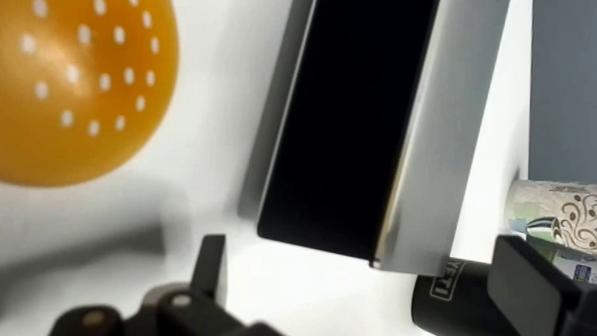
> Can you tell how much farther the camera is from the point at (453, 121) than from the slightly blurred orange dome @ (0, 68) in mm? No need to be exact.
Around 148 mm.
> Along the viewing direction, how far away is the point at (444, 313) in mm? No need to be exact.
Around 367 mm.
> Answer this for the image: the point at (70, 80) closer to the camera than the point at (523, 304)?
Yes.
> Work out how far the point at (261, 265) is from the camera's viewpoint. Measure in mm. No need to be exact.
Around 216 mm.
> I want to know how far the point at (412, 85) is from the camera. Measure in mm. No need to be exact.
Around 175 mm.
